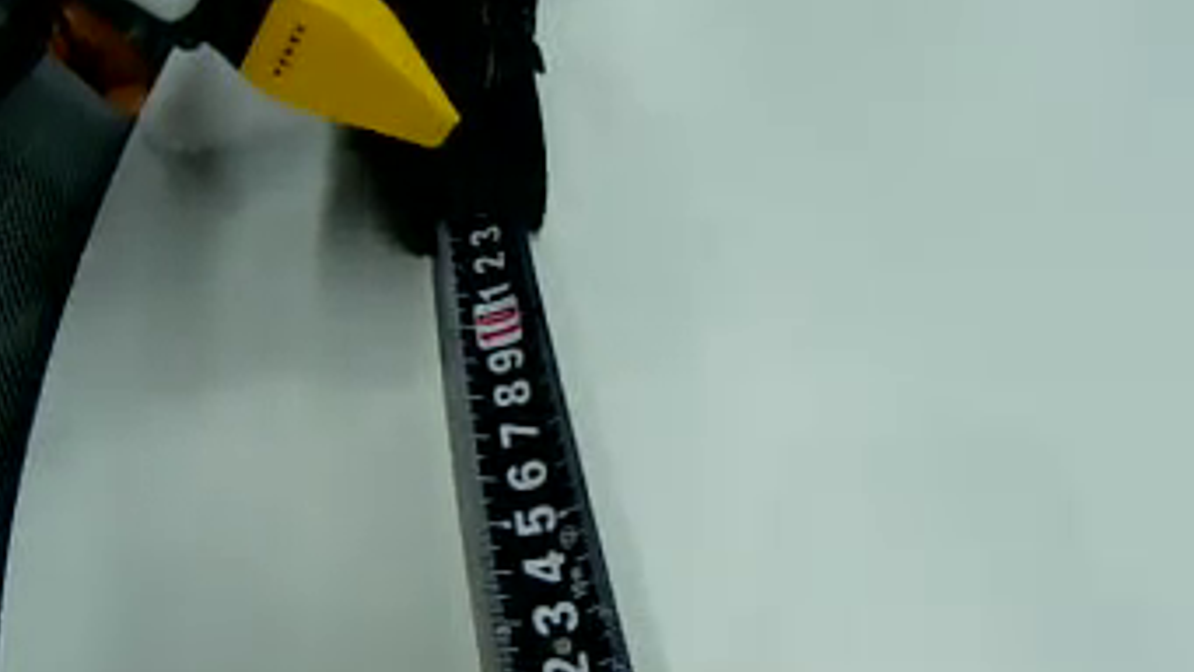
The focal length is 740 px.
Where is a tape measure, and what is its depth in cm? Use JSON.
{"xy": [554, 642], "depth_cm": 12.5}
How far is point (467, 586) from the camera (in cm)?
14.7
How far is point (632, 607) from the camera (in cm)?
14.2
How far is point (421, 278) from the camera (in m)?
0.192
